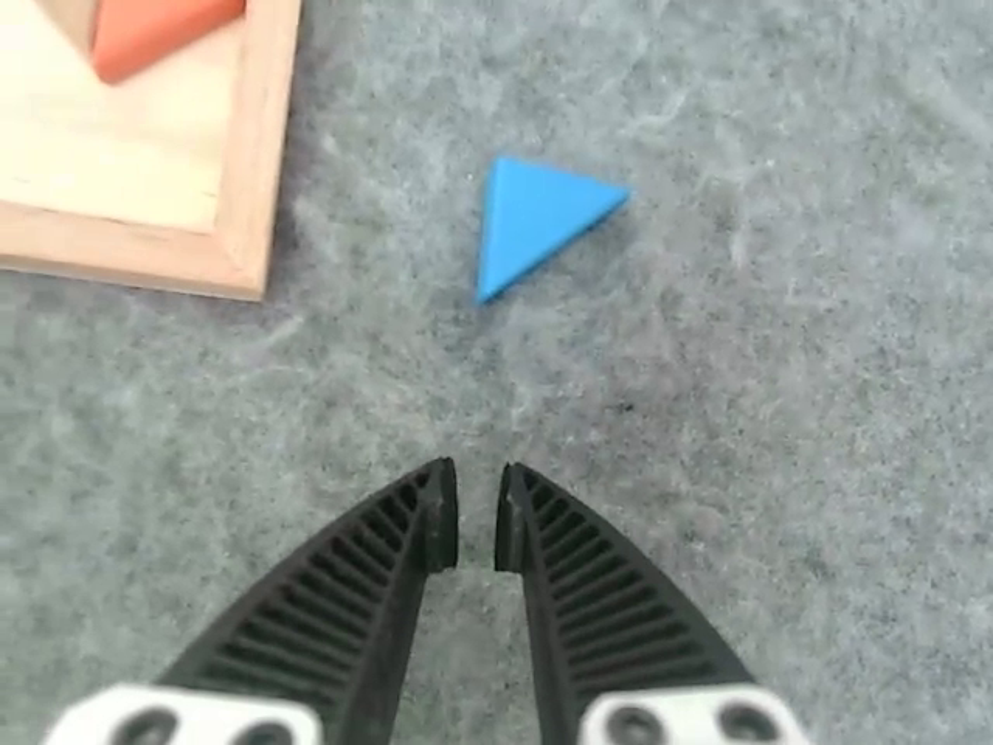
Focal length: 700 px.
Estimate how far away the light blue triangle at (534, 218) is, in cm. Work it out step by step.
True span ≈ 2.6 cm
Edge pixels: (494, 161), (557, 251)
Apparent span = √((557 - 494)² + (251 - 161)²) = 110 px
Depth = focal length · true span / apparent span = 700 · 2.6 / 110 = 16.5 cm
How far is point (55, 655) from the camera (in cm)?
13.1
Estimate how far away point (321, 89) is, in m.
0.17
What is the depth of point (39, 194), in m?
0.14
